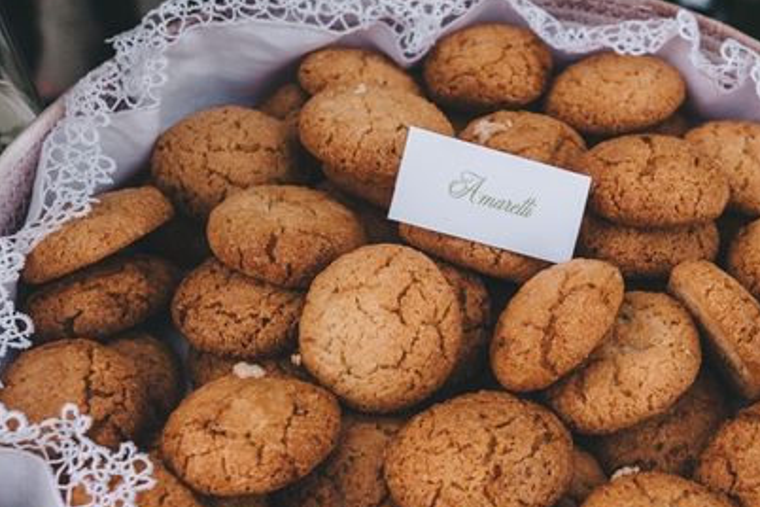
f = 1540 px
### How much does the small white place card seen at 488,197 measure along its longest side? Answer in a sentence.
I'd guess 6.3 cm.

